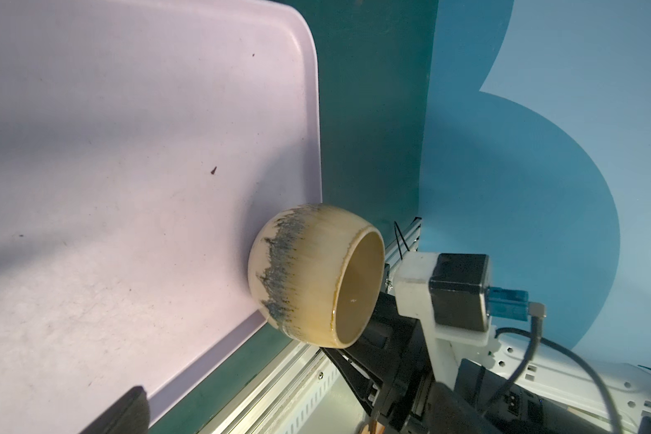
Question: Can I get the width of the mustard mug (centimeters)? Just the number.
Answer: 11.4

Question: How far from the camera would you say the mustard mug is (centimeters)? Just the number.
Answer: 18.0

